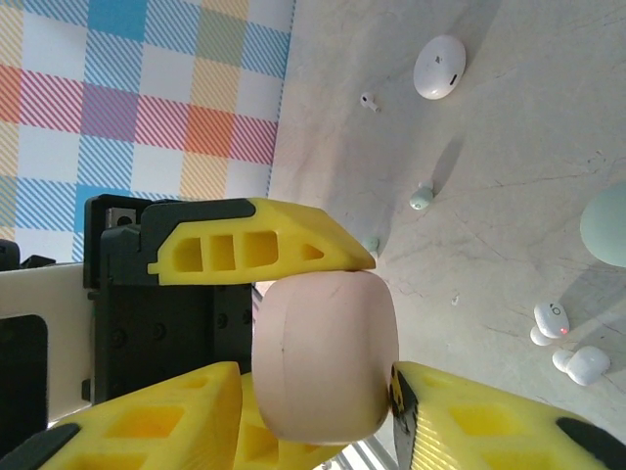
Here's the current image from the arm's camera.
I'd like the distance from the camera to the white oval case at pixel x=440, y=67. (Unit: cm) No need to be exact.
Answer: 30cm.
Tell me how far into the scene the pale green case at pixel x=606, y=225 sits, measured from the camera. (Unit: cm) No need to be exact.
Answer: 18cm.
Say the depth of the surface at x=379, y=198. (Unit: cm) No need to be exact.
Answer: 40cm.
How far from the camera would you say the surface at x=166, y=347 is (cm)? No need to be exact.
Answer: 14cm.
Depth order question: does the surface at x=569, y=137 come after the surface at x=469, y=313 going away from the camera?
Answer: No.
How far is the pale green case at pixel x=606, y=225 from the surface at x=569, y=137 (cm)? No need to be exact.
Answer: 7cm.
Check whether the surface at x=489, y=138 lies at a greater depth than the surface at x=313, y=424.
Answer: Yes.
